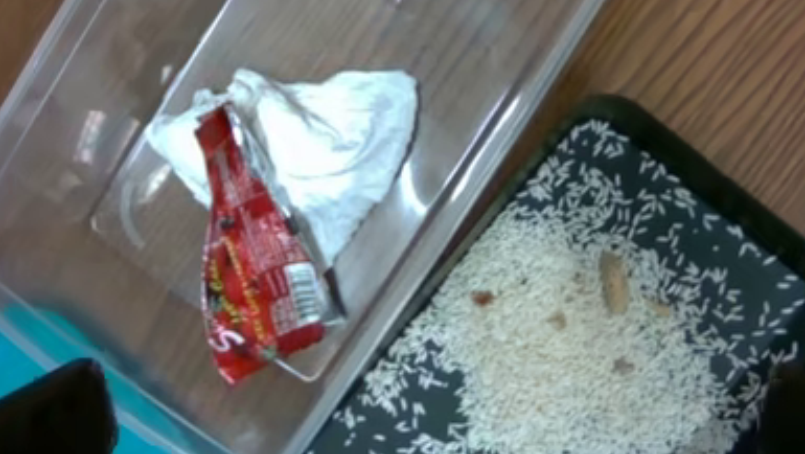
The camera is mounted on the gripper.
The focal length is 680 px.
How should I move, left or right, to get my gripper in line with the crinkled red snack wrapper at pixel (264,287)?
Left
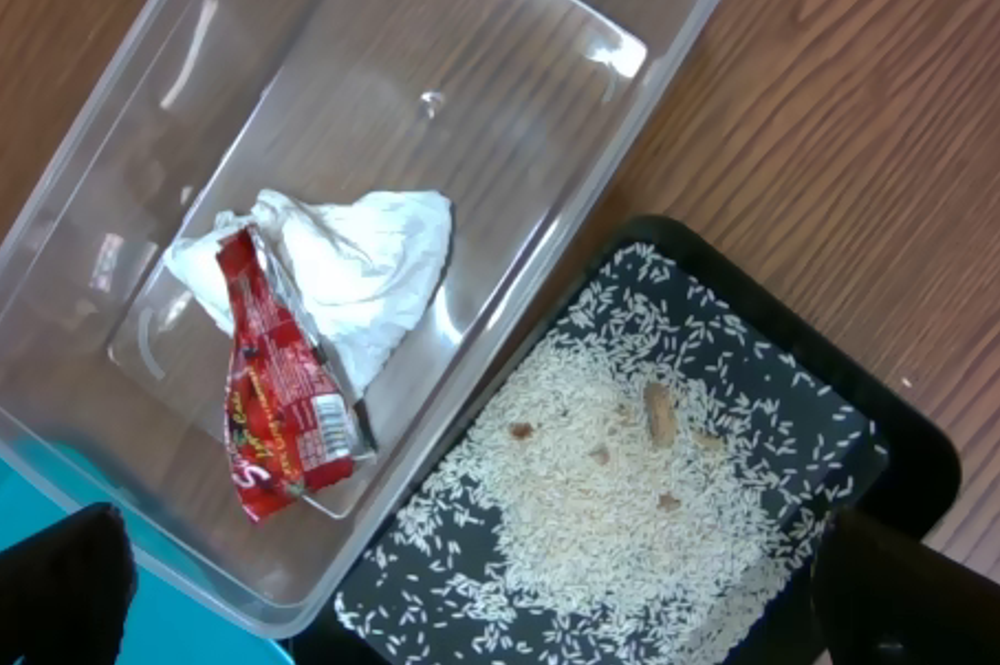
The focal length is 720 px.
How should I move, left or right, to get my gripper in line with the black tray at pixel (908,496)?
Right
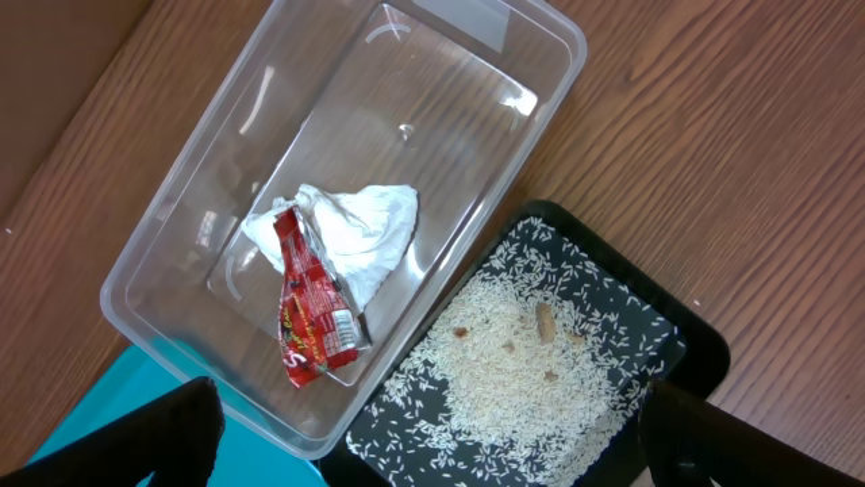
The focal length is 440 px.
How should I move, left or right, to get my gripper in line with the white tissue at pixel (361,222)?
Left
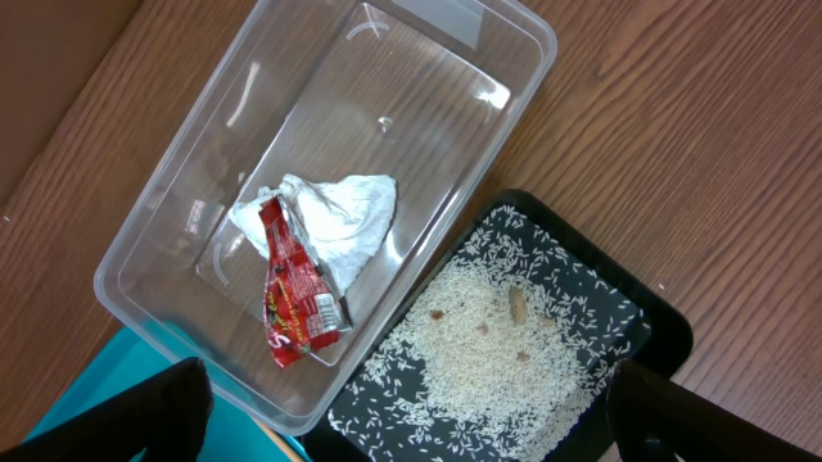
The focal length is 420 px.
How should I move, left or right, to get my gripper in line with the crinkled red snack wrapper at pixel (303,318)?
Left
